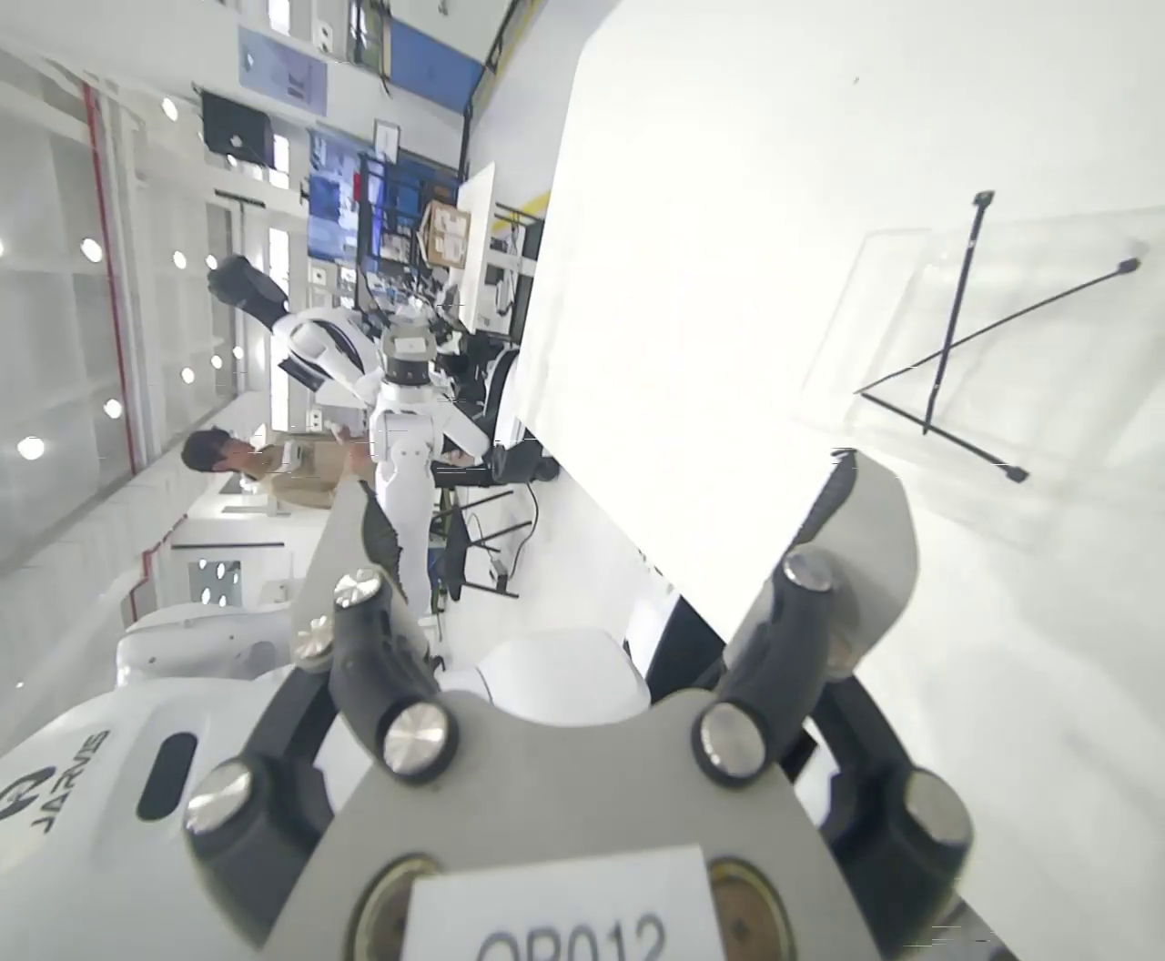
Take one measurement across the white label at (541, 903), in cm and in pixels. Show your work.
Real span ≈ 3.1 cm
Endpoints: (410, 903), (712, 903)
Apparent span = 712 − 410 = 302 px
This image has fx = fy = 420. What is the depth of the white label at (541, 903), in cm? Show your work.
Depth = focal length × real span / apparent span = 420 × 3.1 / 302 = 4.3 cm
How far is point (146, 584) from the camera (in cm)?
428.9
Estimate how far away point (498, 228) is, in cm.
291.8
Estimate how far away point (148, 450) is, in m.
4.242
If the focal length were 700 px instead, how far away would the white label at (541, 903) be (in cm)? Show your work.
Depth = focal length × real span / apparent span = 700 × 3.1 / 302 = 7.2 cm
